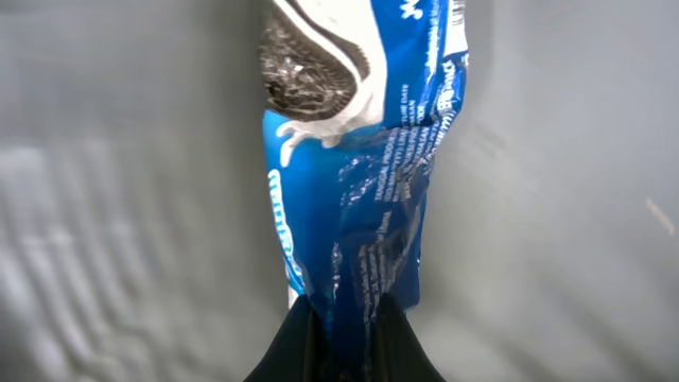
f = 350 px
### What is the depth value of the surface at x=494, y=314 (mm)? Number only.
170

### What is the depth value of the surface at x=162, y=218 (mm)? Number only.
157

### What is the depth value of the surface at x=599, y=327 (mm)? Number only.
172

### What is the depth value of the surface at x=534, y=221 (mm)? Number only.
157

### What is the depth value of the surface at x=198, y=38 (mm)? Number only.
135

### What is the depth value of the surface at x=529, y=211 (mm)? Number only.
156

